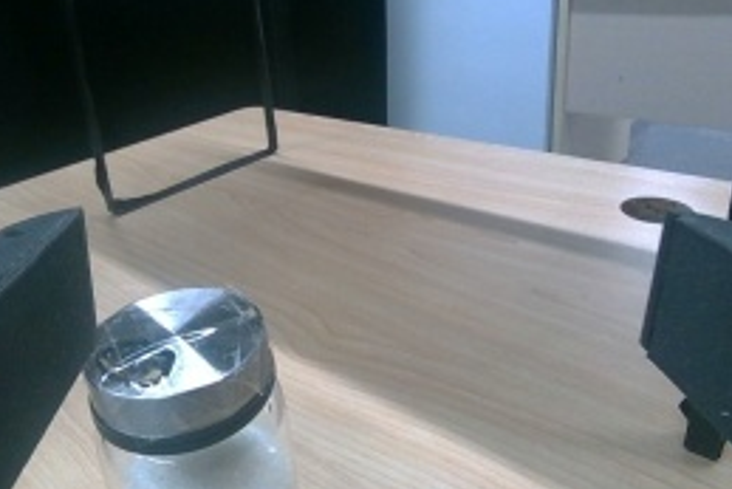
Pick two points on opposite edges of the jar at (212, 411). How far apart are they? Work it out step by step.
Physical span ≈ 6.3 cm
Edge pixels: (98, 427), (283, 402)
Span in pixels = √((283 - 98)² + (427 - 402)²) = 187 px
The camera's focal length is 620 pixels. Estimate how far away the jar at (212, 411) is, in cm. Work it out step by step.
Depth = focal length × physical span / span in pixels = 620 × 6.3 / 187 = 20.9 cm
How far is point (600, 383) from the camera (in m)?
0.352
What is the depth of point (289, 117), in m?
1.022
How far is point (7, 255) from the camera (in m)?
0.081
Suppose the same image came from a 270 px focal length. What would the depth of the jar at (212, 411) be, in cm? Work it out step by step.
Depth = focal length × physical span / span in pixels = 270 × 6.3 / 187 = 9.1 cm
